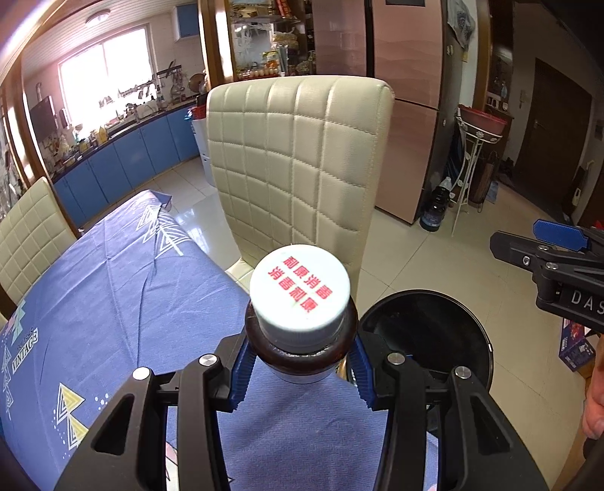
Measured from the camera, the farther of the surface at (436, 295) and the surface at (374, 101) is the surface at (436, 295).
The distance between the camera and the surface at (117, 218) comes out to 400 millimetres.
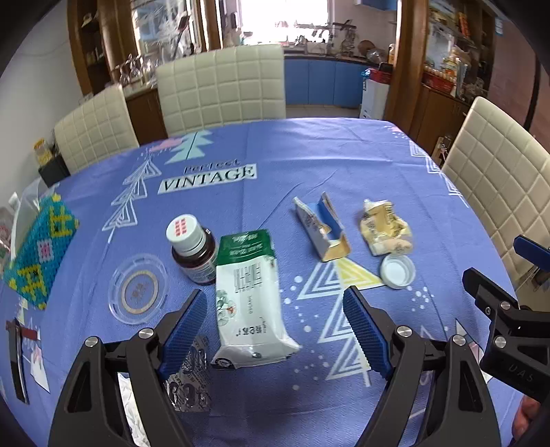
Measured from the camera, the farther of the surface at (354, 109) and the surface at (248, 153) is the surface at (354, 109).
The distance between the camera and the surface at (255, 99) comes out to 532 millimetres.
